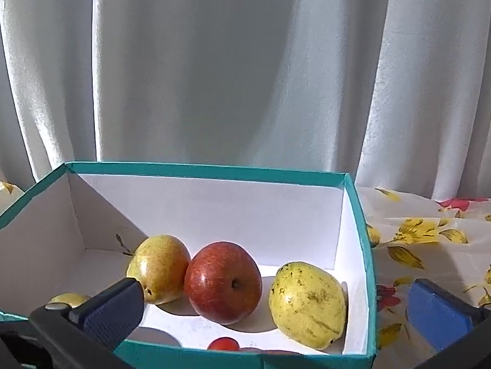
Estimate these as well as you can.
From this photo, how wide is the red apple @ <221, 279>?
6.3 centimetres
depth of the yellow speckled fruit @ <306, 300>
29.6 centimetres
